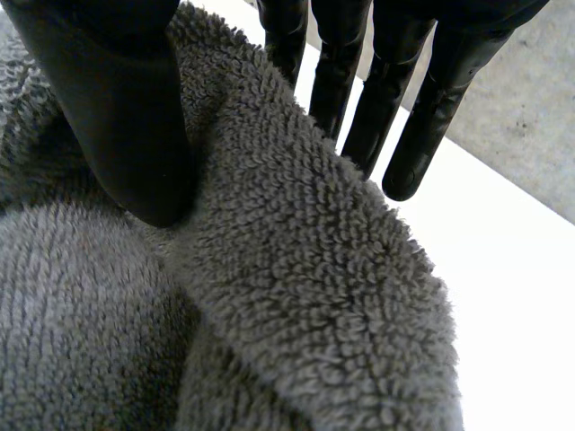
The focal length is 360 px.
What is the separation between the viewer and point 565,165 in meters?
0.513

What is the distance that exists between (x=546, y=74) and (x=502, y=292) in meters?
0.350

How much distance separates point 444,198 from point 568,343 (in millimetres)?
186

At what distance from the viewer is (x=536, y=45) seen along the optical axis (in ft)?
1.632

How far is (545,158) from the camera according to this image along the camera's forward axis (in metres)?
0.526

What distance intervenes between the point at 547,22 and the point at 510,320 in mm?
422

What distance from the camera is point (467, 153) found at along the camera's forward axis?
1.877 feet

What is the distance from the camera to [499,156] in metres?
0.565

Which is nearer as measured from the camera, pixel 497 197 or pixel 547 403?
pixel 547 403

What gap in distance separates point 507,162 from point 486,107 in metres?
0.093

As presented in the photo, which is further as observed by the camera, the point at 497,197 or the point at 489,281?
the point at 497,197

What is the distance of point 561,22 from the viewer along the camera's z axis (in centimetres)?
47.5

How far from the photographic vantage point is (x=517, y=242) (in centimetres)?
42.1

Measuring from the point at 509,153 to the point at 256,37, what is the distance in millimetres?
473

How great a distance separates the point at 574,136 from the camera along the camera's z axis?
0.498 metres

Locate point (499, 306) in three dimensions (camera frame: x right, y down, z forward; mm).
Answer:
(206, 90, 336)

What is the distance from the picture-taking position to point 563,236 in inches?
18.72

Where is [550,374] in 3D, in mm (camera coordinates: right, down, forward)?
(232, 141, 305)

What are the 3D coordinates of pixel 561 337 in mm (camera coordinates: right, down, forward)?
(266, 120, 337)

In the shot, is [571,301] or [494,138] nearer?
[571,301]

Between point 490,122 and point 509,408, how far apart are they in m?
0.439
